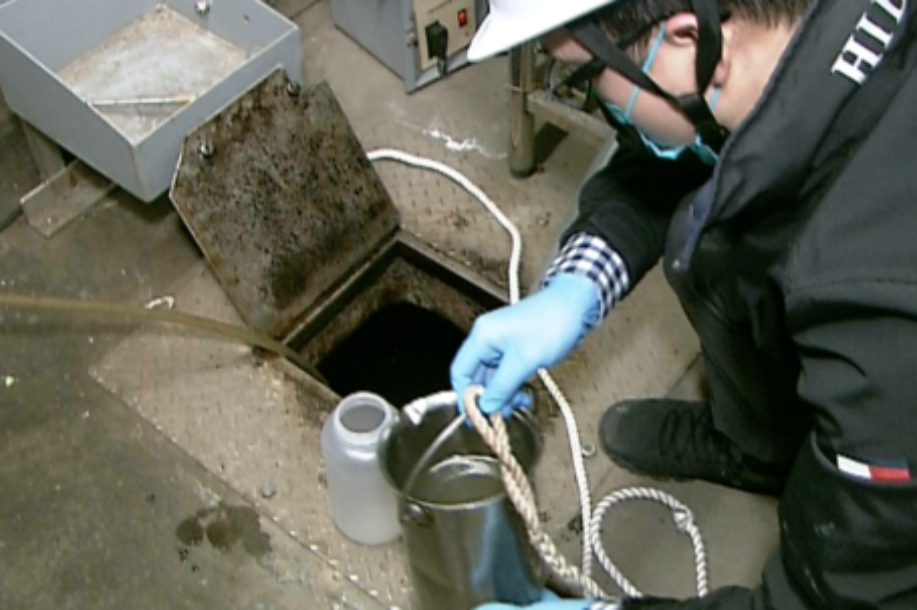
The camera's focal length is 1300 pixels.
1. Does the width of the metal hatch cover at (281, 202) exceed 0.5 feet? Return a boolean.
true
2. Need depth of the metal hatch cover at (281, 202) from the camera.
~5.9 feet
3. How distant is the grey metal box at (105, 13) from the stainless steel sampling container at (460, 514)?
~3.7 feet
